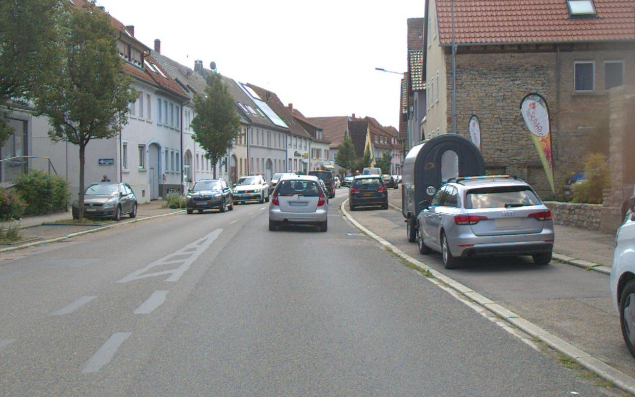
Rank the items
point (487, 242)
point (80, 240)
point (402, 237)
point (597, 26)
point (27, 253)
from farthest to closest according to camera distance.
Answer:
1. point (597, 26)
2. point (80, 240)
3. point (402, 237)
4. point (27, 253)
5. point (487, 242)

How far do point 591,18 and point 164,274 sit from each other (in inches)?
1182

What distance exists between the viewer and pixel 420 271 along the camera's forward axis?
13.4 metres

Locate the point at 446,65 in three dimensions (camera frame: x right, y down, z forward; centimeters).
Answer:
(582, -574, 3746)

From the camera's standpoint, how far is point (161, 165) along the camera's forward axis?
5196 cm

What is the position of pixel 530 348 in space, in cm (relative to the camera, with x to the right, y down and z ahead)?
(192, 129, 756)

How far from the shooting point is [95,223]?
29.0m

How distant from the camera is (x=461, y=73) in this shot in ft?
123

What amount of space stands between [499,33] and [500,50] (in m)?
0.71

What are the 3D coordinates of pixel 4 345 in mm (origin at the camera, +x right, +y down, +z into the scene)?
(-2939, 1316, 7668)

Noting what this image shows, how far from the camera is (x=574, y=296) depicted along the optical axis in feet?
33.7

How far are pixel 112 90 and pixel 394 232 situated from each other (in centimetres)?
1251

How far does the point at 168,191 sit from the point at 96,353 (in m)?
38.9

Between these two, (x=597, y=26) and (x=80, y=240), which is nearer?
(x=80, y=240)

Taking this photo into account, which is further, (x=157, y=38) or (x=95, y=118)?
(x=157, y=38)

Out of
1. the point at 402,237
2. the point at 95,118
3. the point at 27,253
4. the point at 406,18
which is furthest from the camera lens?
the point at 406,18

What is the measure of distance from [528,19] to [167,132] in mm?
25289

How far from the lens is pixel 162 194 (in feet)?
170

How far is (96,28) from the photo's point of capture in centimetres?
2915

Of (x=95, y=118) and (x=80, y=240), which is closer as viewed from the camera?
(x=80, y=240)

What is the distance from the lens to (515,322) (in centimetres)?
887

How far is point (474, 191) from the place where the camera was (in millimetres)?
13722

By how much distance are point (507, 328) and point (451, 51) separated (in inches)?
1189
